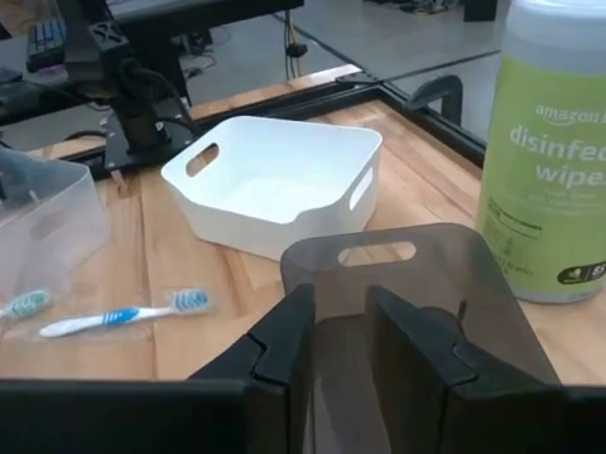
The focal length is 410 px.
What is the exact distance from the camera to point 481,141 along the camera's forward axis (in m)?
0.487

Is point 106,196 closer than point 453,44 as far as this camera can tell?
Yes

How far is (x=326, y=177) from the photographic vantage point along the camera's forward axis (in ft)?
1.536

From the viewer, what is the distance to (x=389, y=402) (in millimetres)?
87

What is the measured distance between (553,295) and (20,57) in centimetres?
111.9

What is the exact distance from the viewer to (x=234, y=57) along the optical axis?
3720 millimetres

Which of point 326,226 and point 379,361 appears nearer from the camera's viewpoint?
point 379,361

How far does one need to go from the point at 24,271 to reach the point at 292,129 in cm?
30.9

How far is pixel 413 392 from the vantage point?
0.237 ft

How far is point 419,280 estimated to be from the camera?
31.5 cm

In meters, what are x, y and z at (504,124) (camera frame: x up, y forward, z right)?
(0.068, 0.267, 0.133)

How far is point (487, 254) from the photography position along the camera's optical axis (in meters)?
0.260

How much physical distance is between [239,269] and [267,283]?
0.119 feet

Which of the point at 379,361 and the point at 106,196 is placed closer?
the point at 379,361

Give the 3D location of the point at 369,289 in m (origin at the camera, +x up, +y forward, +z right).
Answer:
(-0.017, 0.114, 0.019)

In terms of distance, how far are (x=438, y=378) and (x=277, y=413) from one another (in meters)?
0.025

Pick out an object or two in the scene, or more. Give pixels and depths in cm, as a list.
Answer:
- canister [590, 139]: 22.8 cm
- dark bin [413, 284]: 31.7 cm
- white bin [274, 183]: 49.7 cm

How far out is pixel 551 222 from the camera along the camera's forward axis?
271 millimetres
